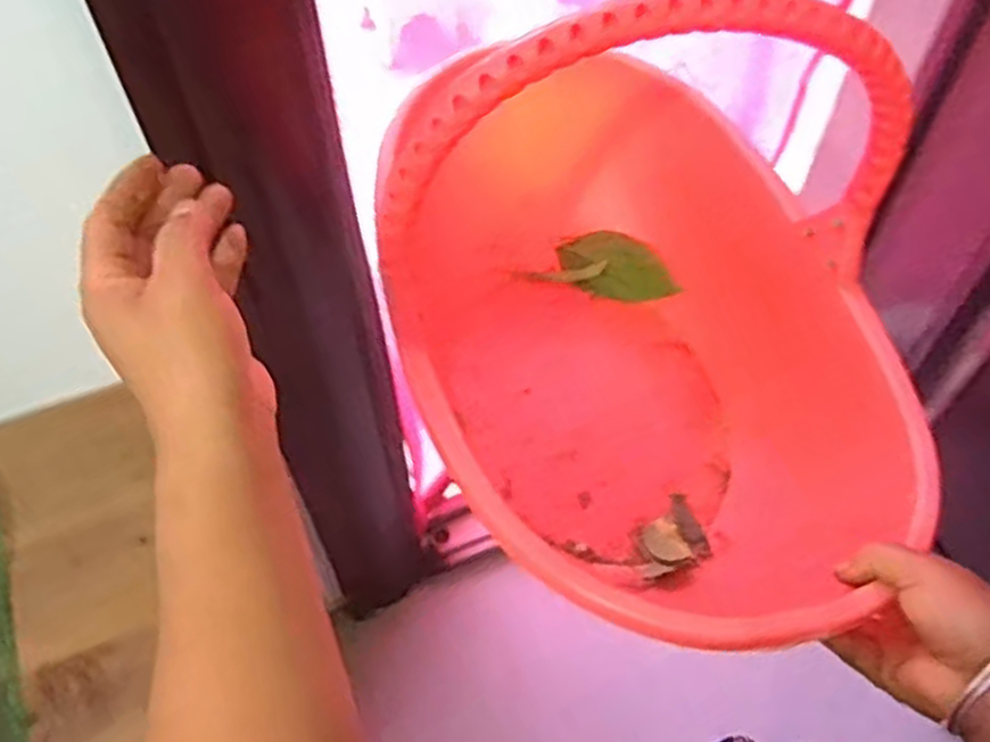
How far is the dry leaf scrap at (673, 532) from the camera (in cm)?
64.1
